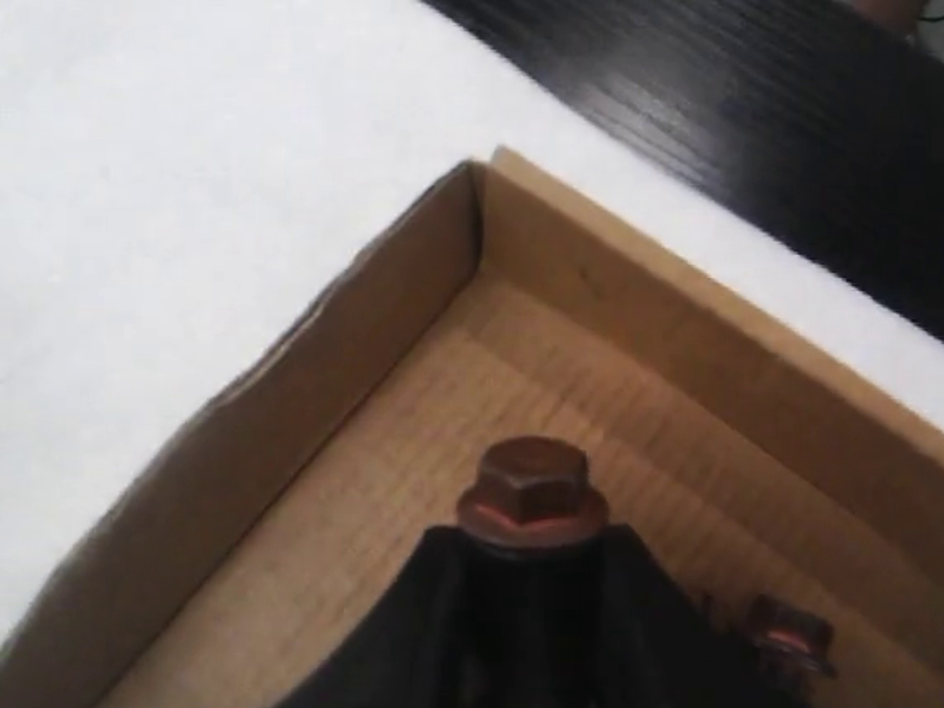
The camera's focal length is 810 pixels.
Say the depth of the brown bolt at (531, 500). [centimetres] 10.3cm
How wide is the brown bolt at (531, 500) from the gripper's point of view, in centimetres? 1.8cm
